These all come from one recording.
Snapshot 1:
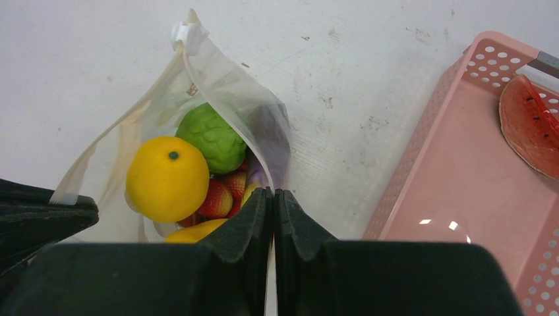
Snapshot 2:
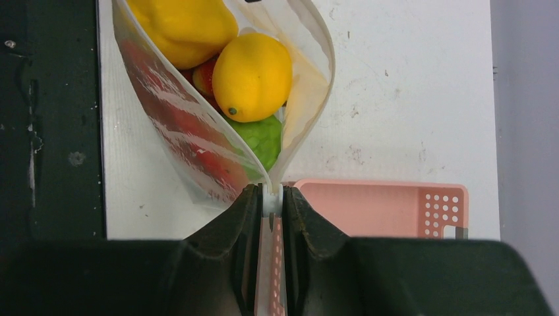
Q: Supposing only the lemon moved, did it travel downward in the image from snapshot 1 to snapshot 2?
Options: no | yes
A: no
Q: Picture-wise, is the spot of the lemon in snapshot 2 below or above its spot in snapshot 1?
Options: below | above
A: above
